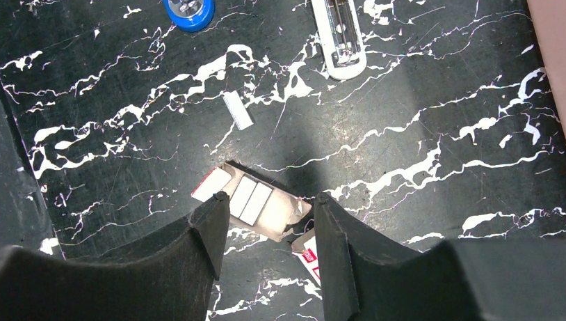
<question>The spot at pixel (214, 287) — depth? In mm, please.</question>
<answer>251 millimetres</answer>
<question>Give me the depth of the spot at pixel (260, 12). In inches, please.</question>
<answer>9.4 inches</answer>
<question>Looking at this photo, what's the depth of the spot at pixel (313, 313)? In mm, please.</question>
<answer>244 millimetres</answer>
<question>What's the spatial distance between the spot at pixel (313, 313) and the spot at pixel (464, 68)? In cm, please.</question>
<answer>22.6 centimetres</answer>
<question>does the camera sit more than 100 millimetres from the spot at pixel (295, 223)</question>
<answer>yes</answer>
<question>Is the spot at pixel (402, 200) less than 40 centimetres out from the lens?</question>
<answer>yes</answer>
